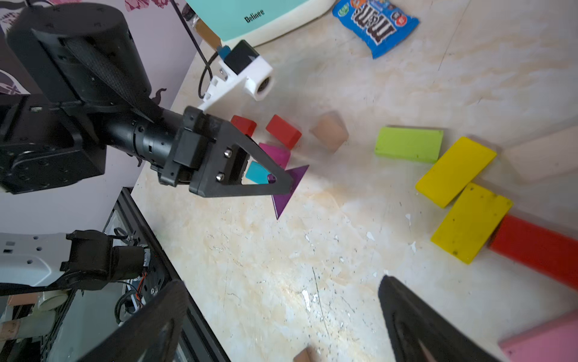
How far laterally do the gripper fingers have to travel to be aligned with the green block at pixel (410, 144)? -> 13.6 cm right.
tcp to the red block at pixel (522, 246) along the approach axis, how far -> 5.5 cm.
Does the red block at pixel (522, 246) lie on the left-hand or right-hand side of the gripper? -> Right.
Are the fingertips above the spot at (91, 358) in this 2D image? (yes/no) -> Yes.
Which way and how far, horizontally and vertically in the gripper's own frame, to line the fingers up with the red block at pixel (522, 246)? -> 18.5 cm right; 2.9 cm down.
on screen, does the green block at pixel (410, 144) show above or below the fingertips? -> Above.
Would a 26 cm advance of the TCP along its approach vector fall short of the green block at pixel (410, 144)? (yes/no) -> No.
